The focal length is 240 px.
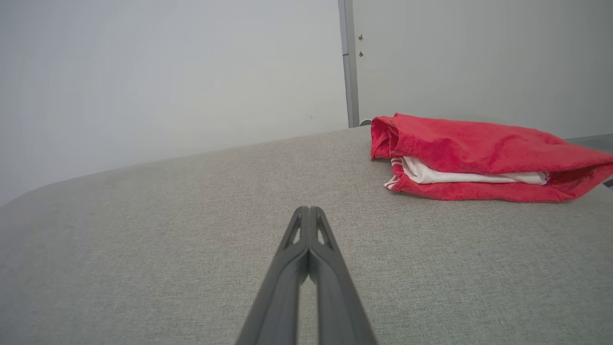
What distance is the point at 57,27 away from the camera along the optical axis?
1.664ft

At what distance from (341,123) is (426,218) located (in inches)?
18.72

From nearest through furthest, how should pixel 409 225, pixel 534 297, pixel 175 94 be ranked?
1. pixel 534 297
2. pixel 409 225
3. pixel 175 94

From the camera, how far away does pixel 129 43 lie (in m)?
0.54

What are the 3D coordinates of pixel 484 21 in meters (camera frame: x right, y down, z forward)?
(0.474, -0.400, 0.605)

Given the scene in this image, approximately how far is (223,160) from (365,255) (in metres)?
0.29

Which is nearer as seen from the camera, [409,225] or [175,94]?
[409,225]

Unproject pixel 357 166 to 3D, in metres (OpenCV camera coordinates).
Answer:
(0.069, -0.007, 0.322)

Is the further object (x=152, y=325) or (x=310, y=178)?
(x=310, y=178)

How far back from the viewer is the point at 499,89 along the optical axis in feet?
2.31

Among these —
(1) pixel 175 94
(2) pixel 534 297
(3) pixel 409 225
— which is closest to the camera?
(2) pixel 534 297

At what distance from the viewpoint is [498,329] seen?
0.502ft

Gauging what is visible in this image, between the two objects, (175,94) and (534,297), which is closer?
(534,297)

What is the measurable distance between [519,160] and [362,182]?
0.531 feet

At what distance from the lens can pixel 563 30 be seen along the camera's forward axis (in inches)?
23.85

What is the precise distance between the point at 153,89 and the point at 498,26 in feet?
3.04

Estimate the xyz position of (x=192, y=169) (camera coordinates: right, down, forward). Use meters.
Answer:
(-0.194, -0.004, 0.399)

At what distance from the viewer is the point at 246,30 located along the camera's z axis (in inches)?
21.30

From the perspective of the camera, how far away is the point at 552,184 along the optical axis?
23.9cm

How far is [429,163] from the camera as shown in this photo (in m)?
0.26

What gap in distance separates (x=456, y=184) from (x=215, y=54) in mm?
576

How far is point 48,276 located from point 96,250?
0.06 metres

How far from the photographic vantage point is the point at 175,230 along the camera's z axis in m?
0.28
